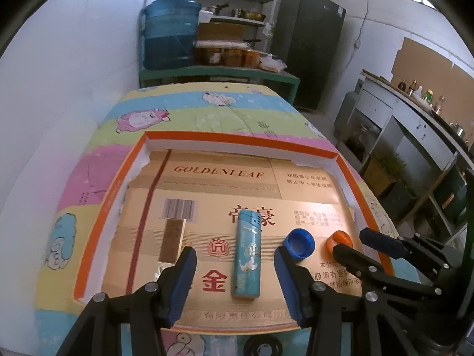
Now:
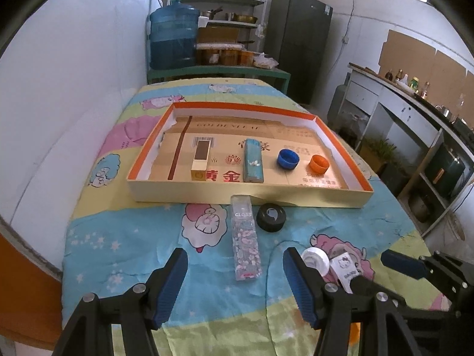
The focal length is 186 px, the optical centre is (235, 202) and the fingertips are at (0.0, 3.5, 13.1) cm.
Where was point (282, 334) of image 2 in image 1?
out of view
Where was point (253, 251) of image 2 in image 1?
out of view
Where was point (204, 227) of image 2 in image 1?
out of view
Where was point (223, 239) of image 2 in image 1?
out of view
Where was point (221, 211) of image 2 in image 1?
[198, 342]
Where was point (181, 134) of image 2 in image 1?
[149, 192]
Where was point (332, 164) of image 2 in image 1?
[355, 238]
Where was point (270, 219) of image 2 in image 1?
out of view
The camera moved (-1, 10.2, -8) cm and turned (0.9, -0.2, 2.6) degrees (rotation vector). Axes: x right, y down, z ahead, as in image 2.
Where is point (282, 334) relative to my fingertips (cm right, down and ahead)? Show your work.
Match in image 1: out of view, so can't triangulate
Depth by eye ~ 11.9 cm
Right of the camera ~ 3.8 cm
Down from the camera ~ 10.6 cm
Offset = (right, down, depth) - fingertips = (3.8, 10.6, 11.9) - (0.0, 3.5, 13.1) = (3.8, 7.1, -1.2) cm
Would the fingertips close on that exact spot? no
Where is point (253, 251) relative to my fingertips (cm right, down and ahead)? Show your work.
Match in image 1: out of view, so can't triangulate
Depth by eye ~ 14.8 cm
Right of the camera = (x - centre x) * depth / focal length = (253 - 235) * 14.8 / 186 = 1.4 cm
Down from the camera = (y - centre y) * depth / focal length = (251 - 202) * 14.8 / 186 = 3.9 cm
Offset = (right, down, depth) - fingertips = (1.4, 3.9, 14.8) - (0.0, 3.5, 13.1) = (1.4, 0.4, 1.7) cm
Would the fingertips close on that exact spot? no
